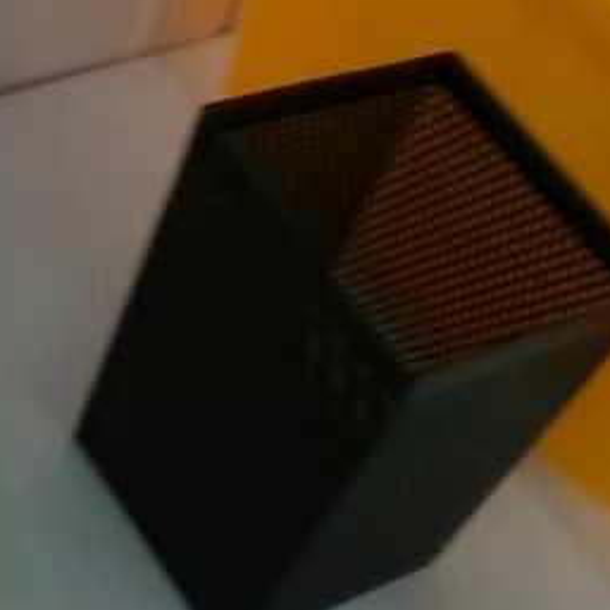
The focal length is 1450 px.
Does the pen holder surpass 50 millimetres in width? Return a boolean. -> true
